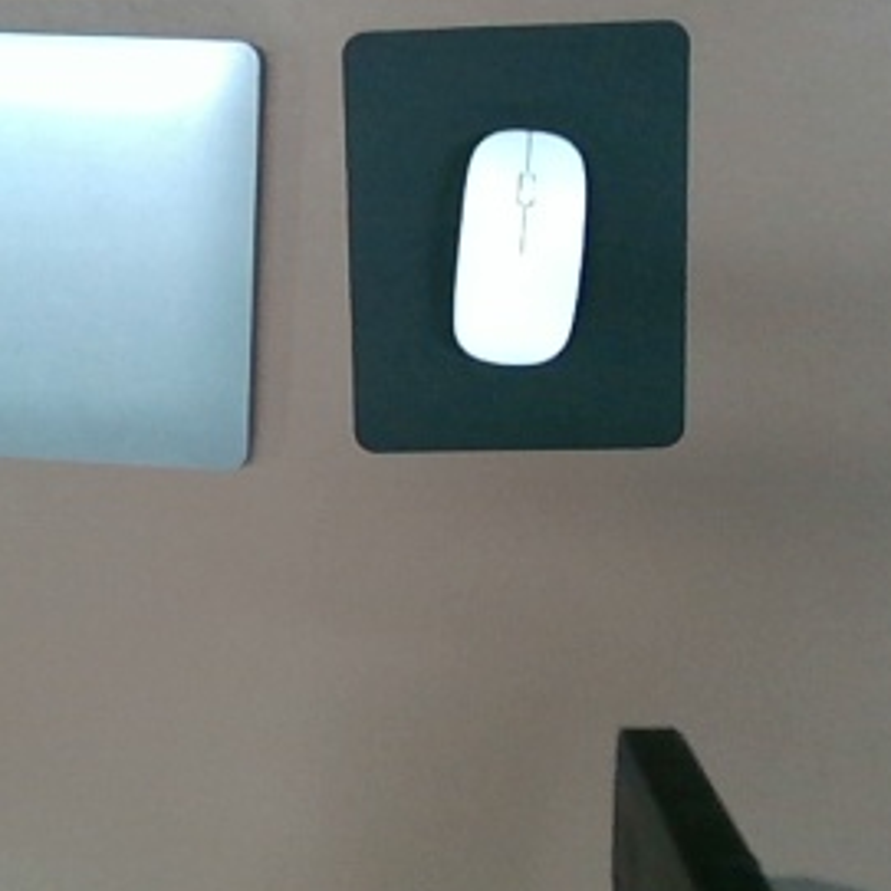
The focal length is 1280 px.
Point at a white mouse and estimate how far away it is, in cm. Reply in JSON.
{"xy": [524, 192], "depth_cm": 60.0}
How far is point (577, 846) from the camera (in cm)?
68.0
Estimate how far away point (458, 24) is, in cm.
60.8
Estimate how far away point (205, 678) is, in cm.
67.5
